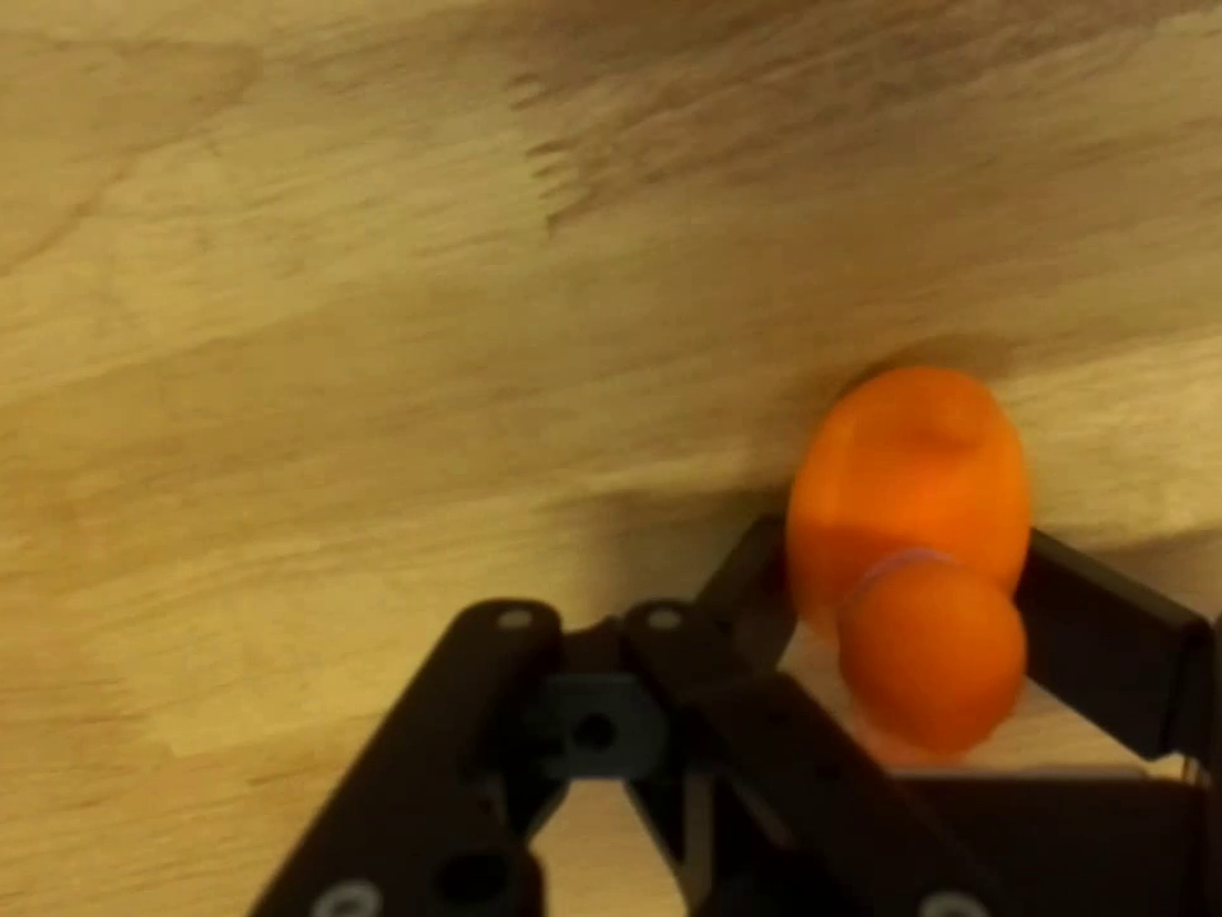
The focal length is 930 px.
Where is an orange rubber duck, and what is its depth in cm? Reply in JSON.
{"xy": [906, 520], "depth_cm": 13.7}
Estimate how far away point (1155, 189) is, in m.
0.139
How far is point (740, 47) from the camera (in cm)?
13.3
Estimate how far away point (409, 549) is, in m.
0.168
